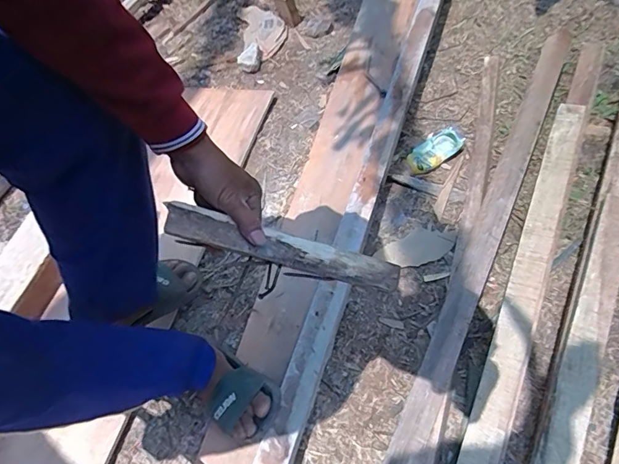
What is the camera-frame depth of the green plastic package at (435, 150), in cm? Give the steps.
Edges: (409, 168), (460, 132)
Actual size parallel to the image plane ≈ 15.7 cm
Size in pixels = √((460 − 409)² + (168 − 132)²) = 62 px
Focal length ≈ 430 px
Distance from the camera = focal length × actual size ÷ size in pixels = 430 × 15.7 ÷ 62 = 108.9 cm
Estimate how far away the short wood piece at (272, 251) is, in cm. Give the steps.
Edges: (167, 216), (398, 282)
Actual size parallel to the image plane ≈ 28.7 cm
Size in pixels = √((398 − 167)² + (282 − 216)²) = 240 px
Distance from the camera = focal length × actual size ÷ size in pixels = 430 × 28.7 ÷ 240 = 51.4 cm
